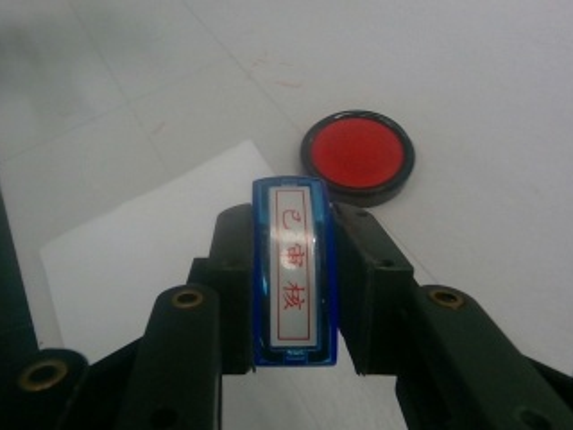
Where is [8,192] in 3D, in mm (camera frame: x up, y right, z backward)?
(16, -194, -255)

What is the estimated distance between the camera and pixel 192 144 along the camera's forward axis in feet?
0.885

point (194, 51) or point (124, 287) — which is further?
point (194, 51)

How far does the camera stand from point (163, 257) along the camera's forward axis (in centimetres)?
22.5

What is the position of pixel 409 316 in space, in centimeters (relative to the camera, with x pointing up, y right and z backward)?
(-1.8, 2.2, -7.3)

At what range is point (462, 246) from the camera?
0.222 m

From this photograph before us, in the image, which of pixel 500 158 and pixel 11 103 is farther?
pixel 11 103

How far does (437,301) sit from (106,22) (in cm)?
39.3

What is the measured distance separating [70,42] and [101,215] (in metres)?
0.201

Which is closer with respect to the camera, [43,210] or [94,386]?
[94,386]

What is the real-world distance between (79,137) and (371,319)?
0.905 ft

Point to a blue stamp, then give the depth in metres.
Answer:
[294, 269], 0.086 metres

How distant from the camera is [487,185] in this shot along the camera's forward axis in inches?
9.52

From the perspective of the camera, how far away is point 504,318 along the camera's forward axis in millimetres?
201

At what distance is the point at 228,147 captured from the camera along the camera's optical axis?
0.266 metres

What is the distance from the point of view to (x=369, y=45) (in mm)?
315

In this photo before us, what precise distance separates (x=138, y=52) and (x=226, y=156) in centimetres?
14.7

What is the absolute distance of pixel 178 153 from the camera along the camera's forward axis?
266 mm
